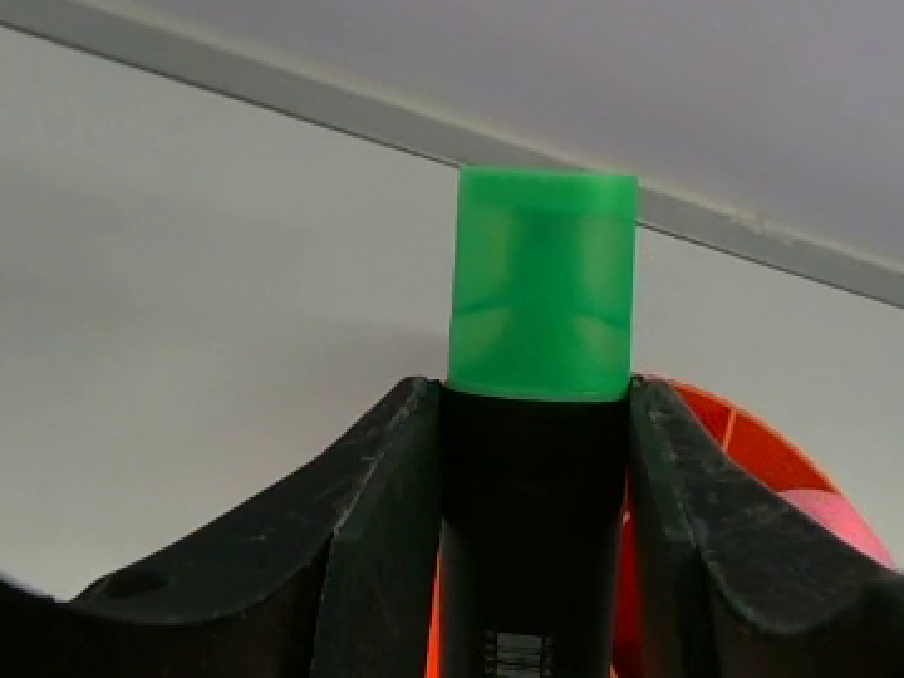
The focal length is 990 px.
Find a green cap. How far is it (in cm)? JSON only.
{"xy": [546, 285], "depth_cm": 13.3}
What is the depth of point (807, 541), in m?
0.085
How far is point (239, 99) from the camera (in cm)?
40.1
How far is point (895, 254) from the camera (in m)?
0.512
